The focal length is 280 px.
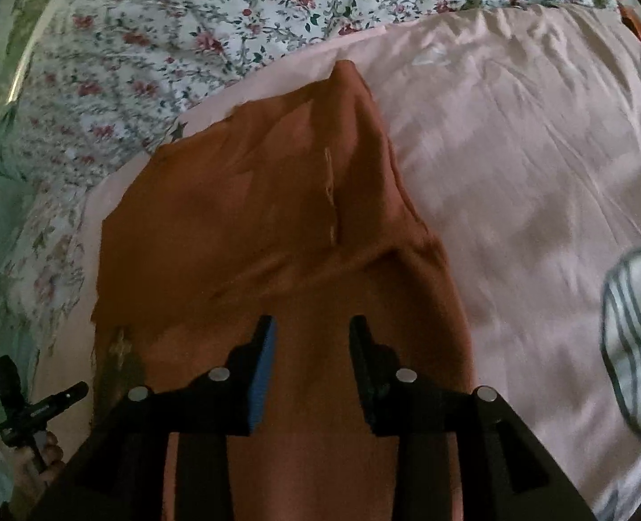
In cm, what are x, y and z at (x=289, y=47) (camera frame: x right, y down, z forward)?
(-4.1, -29.2, 29.4)

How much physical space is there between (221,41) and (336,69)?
200 mm

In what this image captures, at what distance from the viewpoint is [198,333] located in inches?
9.15

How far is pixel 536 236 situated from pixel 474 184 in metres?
0.057

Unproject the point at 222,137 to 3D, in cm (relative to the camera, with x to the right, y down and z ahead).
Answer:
(-12.2, -15.4, 30.6)

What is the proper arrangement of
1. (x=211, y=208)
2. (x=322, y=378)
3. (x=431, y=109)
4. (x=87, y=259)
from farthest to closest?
(x=87, y=259), (x=211, y=208), (x=431, y=109), (x=322, y=378)

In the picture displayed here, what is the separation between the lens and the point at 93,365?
31.6 centimetres

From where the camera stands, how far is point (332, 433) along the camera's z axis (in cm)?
15.2

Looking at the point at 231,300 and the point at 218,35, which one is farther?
the point at 218,35

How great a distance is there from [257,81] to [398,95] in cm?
21.3

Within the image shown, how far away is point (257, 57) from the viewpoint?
0.301 metres

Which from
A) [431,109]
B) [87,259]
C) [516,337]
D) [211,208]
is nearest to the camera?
[516,337]

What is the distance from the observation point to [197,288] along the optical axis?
243mm

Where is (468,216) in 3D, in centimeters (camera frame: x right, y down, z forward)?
(9.8, -2.9, 16.2)

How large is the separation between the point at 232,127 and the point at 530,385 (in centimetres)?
38.0

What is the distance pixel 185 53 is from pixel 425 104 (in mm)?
335

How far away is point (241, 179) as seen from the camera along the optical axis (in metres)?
0.260

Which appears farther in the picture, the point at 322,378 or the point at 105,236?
the point at 105,236

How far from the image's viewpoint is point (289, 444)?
15.8 cm

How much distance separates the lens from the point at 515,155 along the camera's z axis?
0.153 metres

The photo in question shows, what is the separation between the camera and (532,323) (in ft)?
0.401

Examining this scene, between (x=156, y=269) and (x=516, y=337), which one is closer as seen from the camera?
(x=516, y=337)

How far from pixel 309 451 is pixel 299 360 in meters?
0.066
